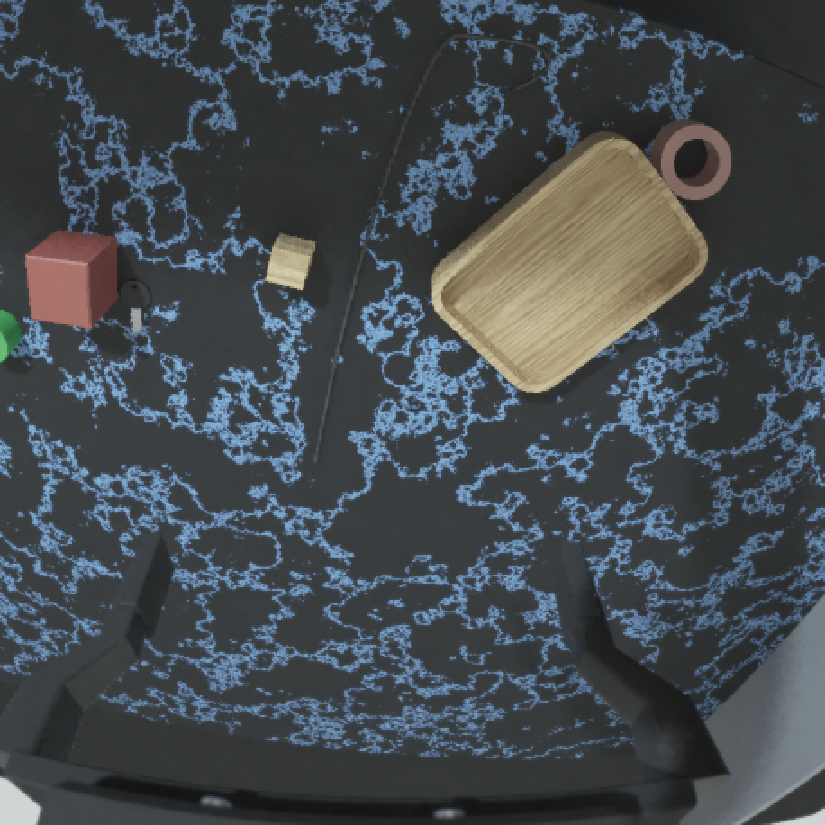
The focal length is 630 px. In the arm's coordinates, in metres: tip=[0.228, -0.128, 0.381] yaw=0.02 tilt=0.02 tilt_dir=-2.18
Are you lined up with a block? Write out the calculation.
Block: at (72, 278)
Going straight down, the gripper lands at: (395, 189)
Error right in the image ~ -0.207 m
Error up in the image ~ -0.035 m
Image right, in the arm's axes = (cos(yaw), sin(yaw)) = (cos(0.02), sin(0.02)) = (1.000, 0.020)
Image up, in the arm's axes = (-sin(yaw), cos(yaw)) = (-0.020, 1.000)
Move = error right * image right + error up * image up = -0.207 * (1.000, 0.020) + (-0.035) * (-0.020, 1.000) = (-0.206, -0.039) m
New position = tip + move = (0.228, -0.128) + (-0.206, -0.039) = (0.022, -0.167) m
Distance to move = sqrt((-0.206)**2 + (-0.039)**2) = 0.210 m
Lined up (within 0.02 m)? 0.210 >= 0.02, so no
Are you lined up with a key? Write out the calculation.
Key: at (135, 299)
Going straight down, the gripper lands at: (395, 189)
Error right in the image ~ -0.188 m
Error up in the image ~ -0.074 m
Image right, in the arm's axes = (cos(yaw), sin(yaw)) = (cos(0.02), sin(0.02)) = (1.000, 0.020)
Image up, in the arm's axes = (-sin(yaw), cos(yaw)) = (-0.020, 1.000)
Move = error right * image right + error up * image up = -0.188 * (1.000, 0.020) + (-0.074) * (-0.020, 1.000) = (-0.187, -0.078) m
New position = tip + move = (0.228, -0.128) + (-0.187, -0.078) = (0.041, -0.206) m
Distance to move = sqrt((-0.187)**2 + (-0.078)**2) = 0.203 m
Lined up (within 0.02 m)? 0.203 >= 0.02, so no
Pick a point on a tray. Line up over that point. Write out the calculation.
Tray: at (570, 263)
Going straight down, the gripper lands at: (395, 189)
Error right in the image ~ 0.117 m
Error up in the image ~ -0.045 m
Image right, in the arm's axes = (cos(yaw), sin(yaw)) = (cos(0.02), sin(0.02)) = (1.000, 0.020)
Image up, in the arm's axes = (-sin(yaw), cos(yaw)) = (-0.020, 1.000)
Move = error right * image right + error up * image up = 0.117 * (1.000, 0.020) + (-0.045) * (-0.020, 1.000) = (0.118, -0.043) m
New position = tip + move = (0.228, -0.128) + (0.118, -0.043) = (0.346, -0.171) m
Distance to move = sqrt(0.118**2 + (-0.043)**2) = 0.126 m
Lined up to begin with (within 0.02 m)? 0.126 >= 0.02, so no
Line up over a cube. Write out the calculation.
Cube: at (290, 262)
Going straight down, the gripper lands at: (395, 189)
Error right in the image ~ -0.065 m
Error up in the image ~ -0.040 m
Image right, in the arm's axes = (cos(yaw), sin(yaw)) = (cos(0.02), sin(0.02)) = (1.000, 0.020)
Image up, in the arm's axes = (-sin(yaw), cos(yaw)) = (-0.020, 1.000)
Move = error right * image right + error up * image up = -0.065 * (1.000, 0.020) + (-0.040) * (-0.020, 1.000) = (-0.064, -0.041) m
New position = tip + move = (0.228, -0.128) + (-0.064, -0.041) = (0.164, -0.169) m
Distance to move = sqrt((-0.064)**2 + (-0.041)**2) = 0.076 m
Lined up to begin with (within 0.02 m)? 0.076 >= 0.02, so no
